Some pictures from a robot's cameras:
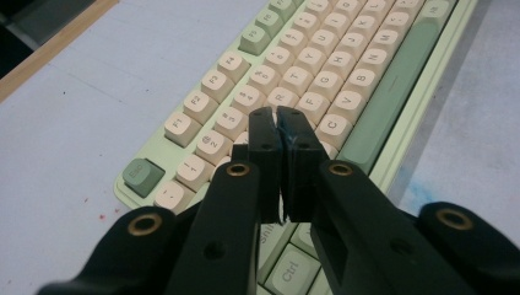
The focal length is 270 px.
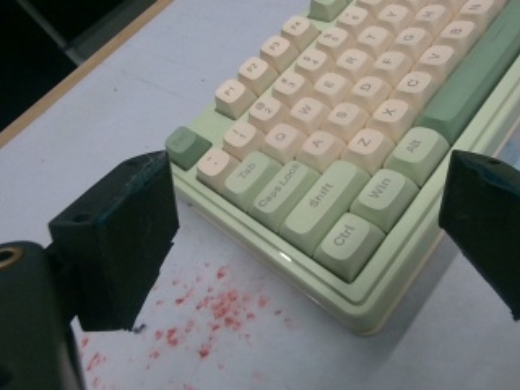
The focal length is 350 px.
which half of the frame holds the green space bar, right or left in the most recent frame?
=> right
